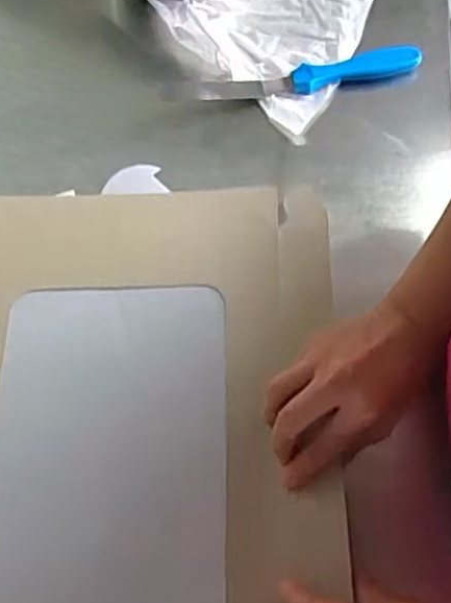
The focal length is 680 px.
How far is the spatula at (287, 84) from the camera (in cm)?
57.2
